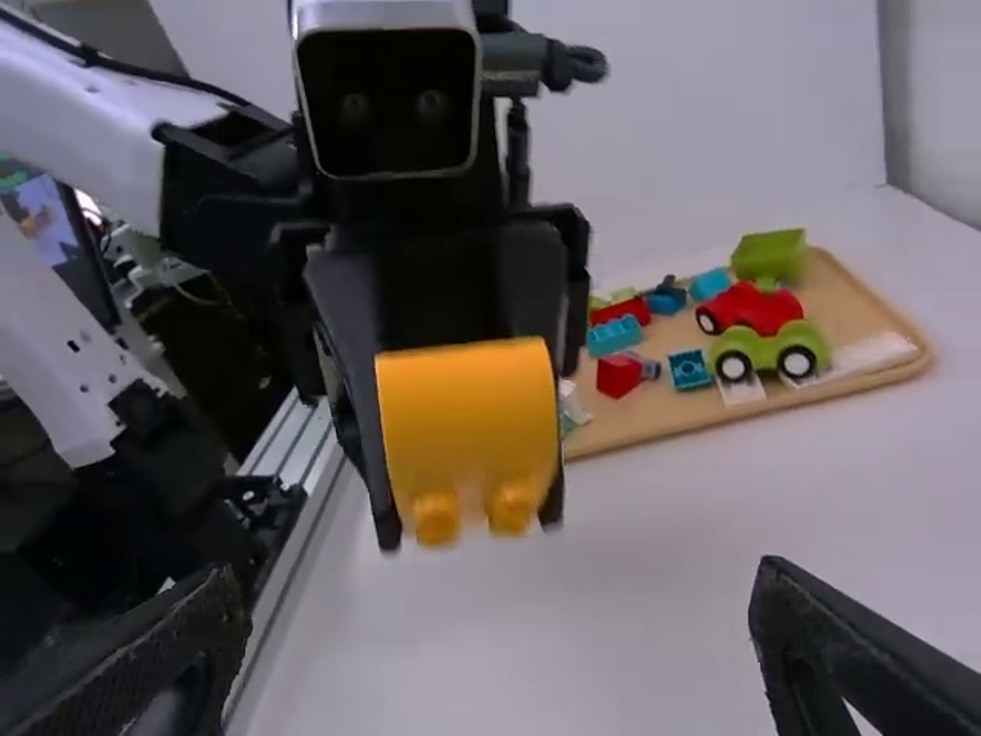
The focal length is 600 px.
- the curved orange brick at (x=468, y=413) less than 2 cm from the end effector fingertips
(yes/no)
- no
